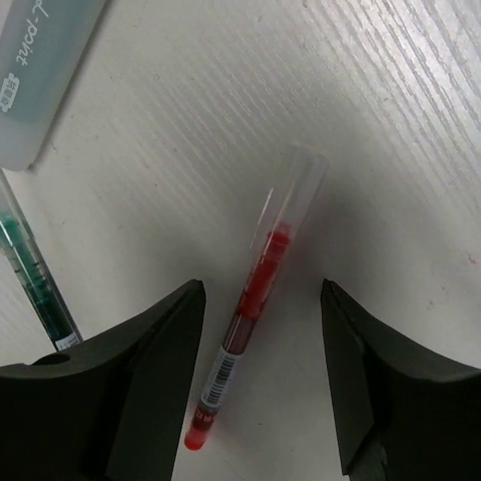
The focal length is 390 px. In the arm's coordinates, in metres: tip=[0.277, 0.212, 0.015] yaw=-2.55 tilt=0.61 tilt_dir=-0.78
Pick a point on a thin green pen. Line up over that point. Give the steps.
Thin green pen: at (23, 267)
Where the gripper would land: (262, 290)
Offset right in the image ~ -0.100 m
Offset up in the image ~ 0.003 m
Image right, in the arm's axes = (cos(yaw), sin(yaw)) = (cos(-2.55), sin(-2.55)) = (-0.830, -0.558)
Image up, in the arm's axes = (-sin(yaw), cos(yaw)) = (0.558, -0.830)
Move = offset right * image right + offset up * image up = -0.100 * (-0.830, -0.558) + 0.003 * (0.558, -0.830) = (0.085, 0.053) m
Target = tip + move = (0.277, 0.212) + (0.085, 0.053) = (0.362, 0.265) m
Distance to move = sqrt(0.085**2 + 0.053**2) = 0.100 m
Lined up before the move (within 0.02 m)? 0.100 >= 0.02, so no
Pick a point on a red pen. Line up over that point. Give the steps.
Red pen: at (269, 250)
Where the gripper would land: (262, 290)
Offset right in the image ~ 0.003 m
Offset up in the image ~ 0.016 m
Image right, in the arm's axes = (cos(yaw), sin(yaw)) = (cos(-2.55), sin(-2.55)) = (-0.830, -0.558)
Image up, in the arm's axes = (-sin(yaw), cos(yaw)) = (0.558, -0.830)
Move = offset right * image right + offset up * image up = 0.003 * (-0.830, -0.558) + 0.016 * (0.558, -0.830) = (0.006, -0.015) m
Target = tip + move = (0.277, 0.212) + (0.006, -0.015) = (0.283, 0.197) m
Distance to move = sqrt(0.006**2 + (-0.015)**2) = 0.016 m
Lined up before the move (within 0.02 m)? 0.016 < 0.02, so yes
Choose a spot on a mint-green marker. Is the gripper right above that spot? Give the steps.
Mint-green marker: at (33, 80)
Where the gripper would land: (262, 290)
Offset right in the image ~ -0.075 m
Offset up in the image ~ 0.073 m
Image right, in the arm's axes = (cos(yaw), sin(yaw)) = (cos(-2.55), sin(-2.55)) = (-0.830, -0.558)
Image up, in the arm's axes = (-sin(yaw), cos(yaw)) = (0.558, -0.830)
Move = offset right * image right + offset up * image up = -0.075 * (-0.830, -0.558) + 0.073 * (0.558, -0.830) = (0.103, -0.019) m
Target = tip + move = (0.277, 0.212) + (0.103, -0.019) = (0.380, 0.193) m
Distance to move = sqrt(0.103**2 + (-0.019)**2) = 0.105 m
Lined up (within 0.02 m)? 0.105 >= 0.02, so no
